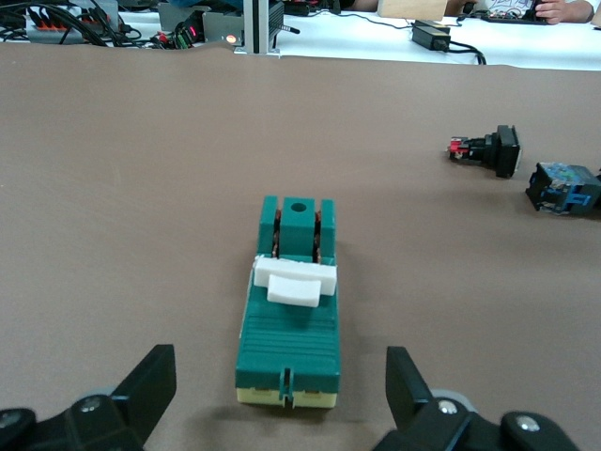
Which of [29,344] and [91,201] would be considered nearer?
[29,344]

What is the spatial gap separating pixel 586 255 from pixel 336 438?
0.226 meters

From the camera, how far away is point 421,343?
0.629ft

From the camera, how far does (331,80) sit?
55.2 cm

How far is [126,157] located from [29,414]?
10.69 inches

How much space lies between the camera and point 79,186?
0.291 metres

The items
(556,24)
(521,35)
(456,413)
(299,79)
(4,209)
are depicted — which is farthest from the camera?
(556,24)

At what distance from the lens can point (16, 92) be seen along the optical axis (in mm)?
445

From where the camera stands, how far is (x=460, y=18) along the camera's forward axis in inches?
46.95

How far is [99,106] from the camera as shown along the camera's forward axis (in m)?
0.424

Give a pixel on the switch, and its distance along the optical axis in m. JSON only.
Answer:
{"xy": [291, 329], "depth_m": 0.158}

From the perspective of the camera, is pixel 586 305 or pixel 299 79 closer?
pixel 586 305

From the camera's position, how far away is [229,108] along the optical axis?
1.445 feet

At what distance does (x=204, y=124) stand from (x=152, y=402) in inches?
12.88

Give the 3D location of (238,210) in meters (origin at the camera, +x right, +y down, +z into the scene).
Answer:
(-0.050, -0.014, 0.277)

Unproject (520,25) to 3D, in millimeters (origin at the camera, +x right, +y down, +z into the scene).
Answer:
(708, -664, 1176)

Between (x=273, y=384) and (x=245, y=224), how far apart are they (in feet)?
0.453

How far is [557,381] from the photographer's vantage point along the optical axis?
0.178 metres
